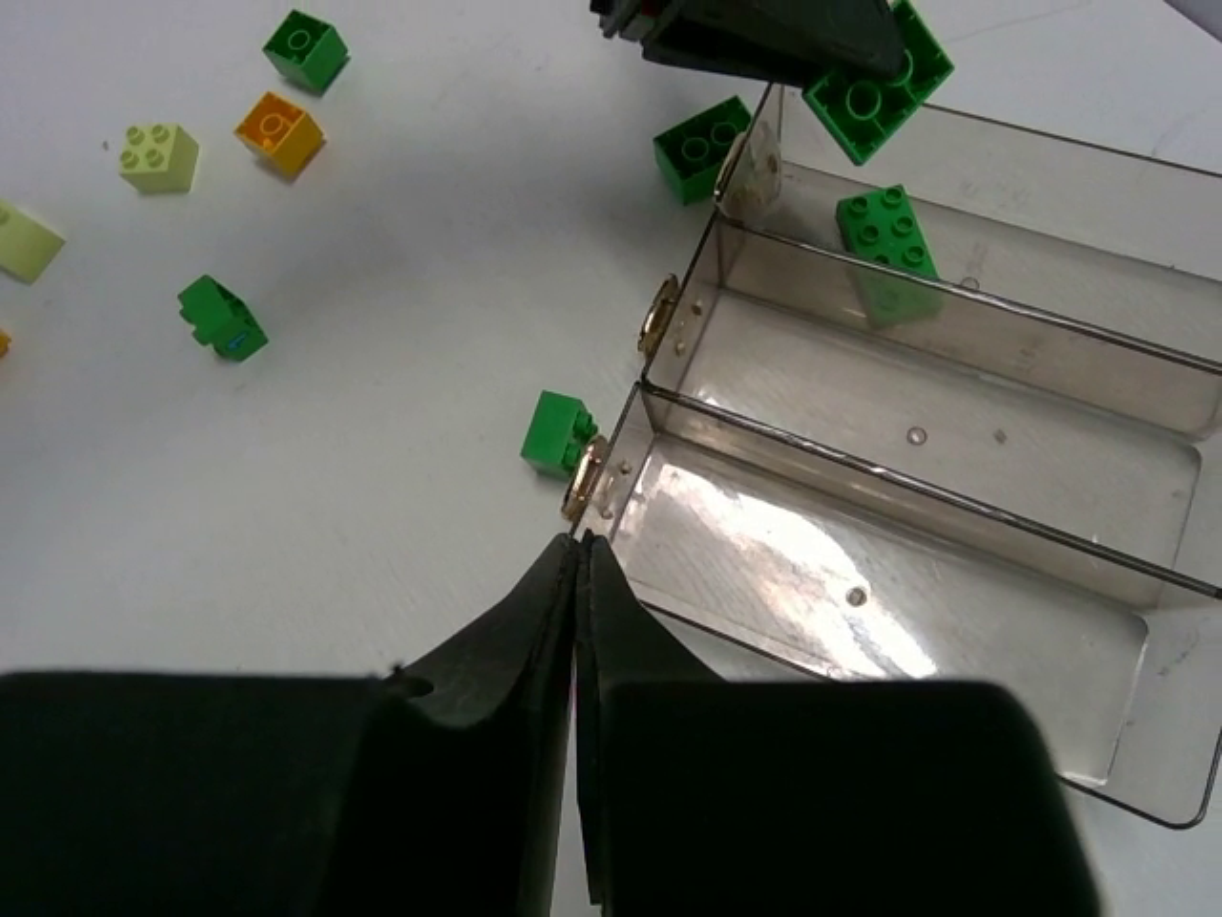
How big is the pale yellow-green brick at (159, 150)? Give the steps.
Actual size ≈ 3.7 cm
Edges: (159, 125), (159, 191)
Size in pixels = 191 − 125 = 66 px
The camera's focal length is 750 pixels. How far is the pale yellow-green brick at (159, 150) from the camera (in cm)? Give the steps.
Depth = focal length × actual size / size in pixels = 750 × 3.7 / 66 = 42.0 cm
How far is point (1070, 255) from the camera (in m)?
0.345
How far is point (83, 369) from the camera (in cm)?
41.4
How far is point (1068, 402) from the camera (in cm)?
32.8
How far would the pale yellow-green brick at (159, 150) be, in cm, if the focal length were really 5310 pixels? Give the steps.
Depth = focal length × actual size / size in pixels = 5310 × 3.7 / 66 = 297.7 cm
